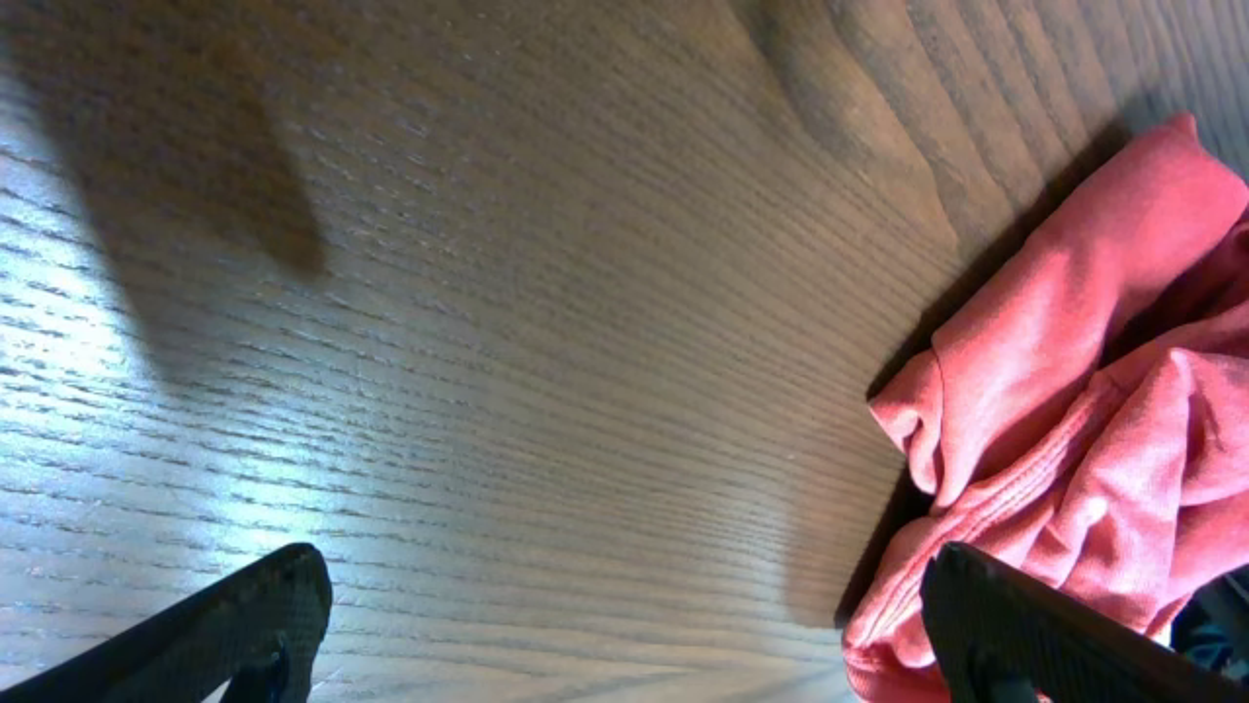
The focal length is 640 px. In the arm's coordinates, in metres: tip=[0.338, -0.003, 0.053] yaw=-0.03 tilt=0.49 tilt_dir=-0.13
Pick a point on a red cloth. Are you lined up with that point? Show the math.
Red cloth: pixel (1078, 452)
Where the gripper would land: (490, 375)
Gap right in the image ≈ 0.200 m
Gap up in the image ≈ -0.066 m
Image right, in the arm's axes = (cos(yaw), sin(yaw)) = (cos(-0.03), sin(-0.03)) = (1.000, -0.030)
Image up, in the arm's axes = (-sin(yaw), cos(yaw)) = (0.030, 1.000)
Move = gap right × image right + gap up × image up = 0.200 × (1.000, -0.030) + (-0.066) × (0.030, 1.000) = (0.198, -0.072) m
Target = tip + move = (0.338, -0.003) + (0.198, -0.072) = (0.536, -0.075) m
Distance to move = √(0.198² + (-0.072)²) = 0.211 m
Lined up (within 0.02 m)? 0.211 ≥ 0.02, so no
